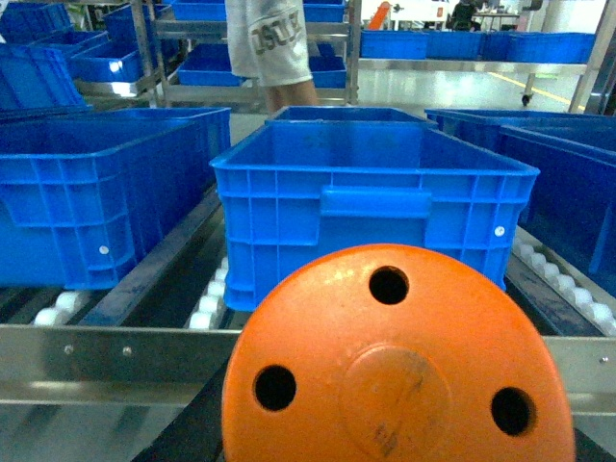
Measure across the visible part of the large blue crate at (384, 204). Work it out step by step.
Physical size ≈ 30.1 cm
Opposite edges: (225, 220), (530, 191)
Apparent size = √((530 − 225)² + (220 − 191)²) = 306 px
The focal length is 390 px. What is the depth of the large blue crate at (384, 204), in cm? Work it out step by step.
Depth = focal length × physical size ÷ apparent size = 390 × 30.1 ÷ 306 = 38.4 cm
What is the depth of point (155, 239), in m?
0.571
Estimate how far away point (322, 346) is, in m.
0.071
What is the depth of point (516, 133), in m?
0.720
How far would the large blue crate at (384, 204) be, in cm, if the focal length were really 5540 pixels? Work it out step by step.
Depth = focal length × physical size ÷ apparent size = 5540 × 30.1 ÷ 306 = 544.9 cm
